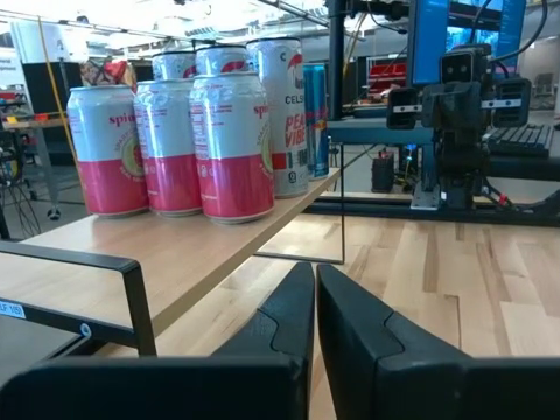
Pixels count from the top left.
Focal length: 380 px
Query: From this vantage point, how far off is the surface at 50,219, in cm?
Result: 358.9
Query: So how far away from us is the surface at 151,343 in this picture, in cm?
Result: 18.5
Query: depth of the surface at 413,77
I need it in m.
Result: 0.976
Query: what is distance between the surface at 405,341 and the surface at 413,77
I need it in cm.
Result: 103.6
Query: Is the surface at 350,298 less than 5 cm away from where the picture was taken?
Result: No.
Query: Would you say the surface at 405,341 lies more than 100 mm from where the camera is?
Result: No.
